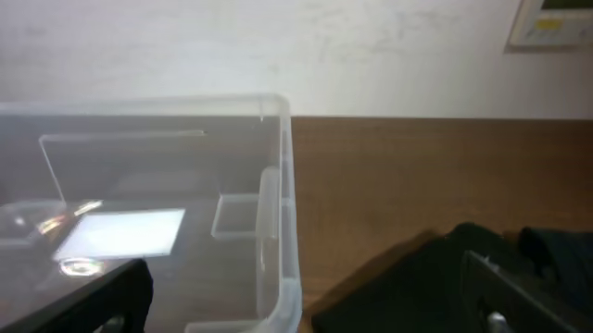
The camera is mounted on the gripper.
Gripper needs to face the black garment near (435, 277). What's the shift across and up/down? [millimetres]
Answer:
141 millimeters right / 154 millimeters down
Quick check: fingertips to the black garment near (435, 277), along the approach axis, how far? [millimetres]
Answer:
154 millimeters
